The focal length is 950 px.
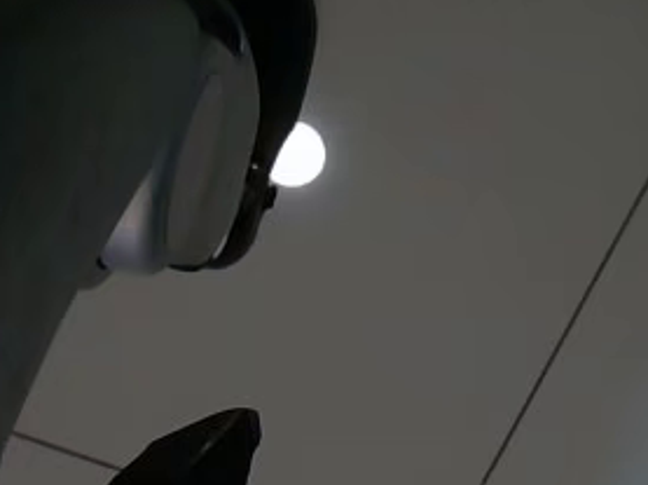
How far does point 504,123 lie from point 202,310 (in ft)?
0.752

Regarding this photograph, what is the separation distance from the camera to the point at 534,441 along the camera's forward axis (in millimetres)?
647

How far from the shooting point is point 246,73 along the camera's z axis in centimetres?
34.0

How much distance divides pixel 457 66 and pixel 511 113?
0.045m

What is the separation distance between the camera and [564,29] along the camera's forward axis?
0.565m

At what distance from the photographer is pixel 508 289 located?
24.31 inches

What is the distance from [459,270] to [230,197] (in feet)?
0.884

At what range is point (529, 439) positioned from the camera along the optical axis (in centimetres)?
64.7

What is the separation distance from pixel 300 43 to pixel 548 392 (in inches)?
11.20

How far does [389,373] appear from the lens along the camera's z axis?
0.639m

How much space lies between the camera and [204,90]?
0.257 meters

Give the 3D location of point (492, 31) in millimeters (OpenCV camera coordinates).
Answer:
(102, -127, 568)

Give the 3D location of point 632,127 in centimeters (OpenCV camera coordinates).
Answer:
(19.5, -7.3, 58.1)

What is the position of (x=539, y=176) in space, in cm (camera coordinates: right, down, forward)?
(13.7, -4.2, 59.4)

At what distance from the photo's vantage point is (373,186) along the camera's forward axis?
0.603 metres

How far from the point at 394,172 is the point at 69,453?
11.45 inches

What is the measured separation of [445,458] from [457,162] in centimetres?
20.9

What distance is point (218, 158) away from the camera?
0.320 m
